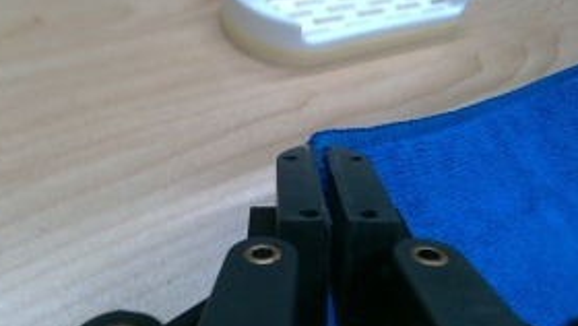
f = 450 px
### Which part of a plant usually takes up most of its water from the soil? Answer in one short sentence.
The roots usually take up most of a plant's water.

### Looking at this photo, what's the depth of the spot near (347, 5) (inches)? Just the number.
10.3

### depth from camera for the cloth near (558, 201)
(in inches) Just the number.
7.6

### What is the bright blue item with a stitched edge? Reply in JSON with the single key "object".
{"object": "cloth"}

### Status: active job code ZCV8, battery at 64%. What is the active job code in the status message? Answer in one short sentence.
The active job code is ZCV8.

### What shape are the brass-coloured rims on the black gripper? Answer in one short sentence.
The brass-coloured rims are round.

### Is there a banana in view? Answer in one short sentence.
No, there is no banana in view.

